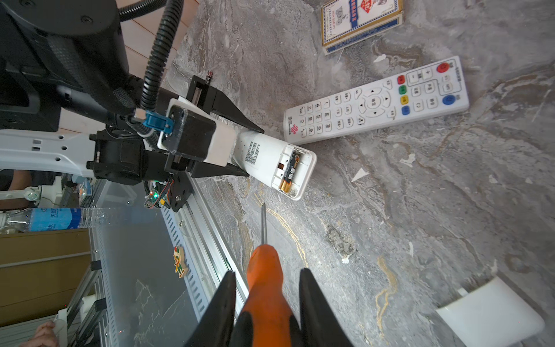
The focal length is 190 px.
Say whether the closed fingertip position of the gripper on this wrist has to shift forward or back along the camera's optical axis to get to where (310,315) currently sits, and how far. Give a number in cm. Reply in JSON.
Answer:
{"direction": "back", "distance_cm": 2.4}

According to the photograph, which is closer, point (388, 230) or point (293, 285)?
point (388, 230)

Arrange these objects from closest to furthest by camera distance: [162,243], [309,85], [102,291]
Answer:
[309,85] < [162,243] < [102,291]

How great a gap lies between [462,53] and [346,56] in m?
0.113

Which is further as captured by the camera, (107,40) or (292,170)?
(292,170)

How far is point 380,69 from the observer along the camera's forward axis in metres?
0.228

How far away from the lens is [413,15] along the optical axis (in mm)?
216

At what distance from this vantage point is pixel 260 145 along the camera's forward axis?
247 mm

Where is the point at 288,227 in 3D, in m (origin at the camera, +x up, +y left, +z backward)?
(-0.075, -0.033, -0.271)

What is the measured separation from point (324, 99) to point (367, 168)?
94mm

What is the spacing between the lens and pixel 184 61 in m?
0.499

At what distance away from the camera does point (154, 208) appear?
48.7cm

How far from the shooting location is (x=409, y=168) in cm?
20.1

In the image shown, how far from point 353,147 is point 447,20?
0.147m

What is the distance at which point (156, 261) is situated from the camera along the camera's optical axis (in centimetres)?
44.8

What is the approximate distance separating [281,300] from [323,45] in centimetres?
27.9

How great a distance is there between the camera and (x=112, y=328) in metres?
0.530

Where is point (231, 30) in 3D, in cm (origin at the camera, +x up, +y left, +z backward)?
(27.4, 7.0, -40.3)

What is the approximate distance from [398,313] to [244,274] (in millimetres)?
200

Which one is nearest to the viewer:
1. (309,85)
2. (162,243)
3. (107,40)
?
(107,40)

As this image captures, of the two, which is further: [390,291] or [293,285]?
[293,285]

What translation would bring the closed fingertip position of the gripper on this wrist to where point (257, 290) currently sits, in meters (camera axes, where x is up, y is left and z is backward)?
(0.003, 0.002, 0.012)

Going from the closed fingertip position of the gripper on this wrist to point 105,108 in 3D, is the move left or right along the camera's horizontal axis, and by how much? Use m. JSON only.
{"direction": "left", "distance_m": 0.143}

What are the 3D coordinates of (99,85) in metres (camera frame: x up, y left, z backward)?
(0.065, 0.134, -0.158)

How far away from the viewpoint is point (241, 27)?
0.386 metres

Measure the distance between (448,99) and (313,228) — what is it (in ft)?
0.601

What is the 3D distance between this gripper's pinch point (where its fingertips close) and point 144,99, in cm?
13.4
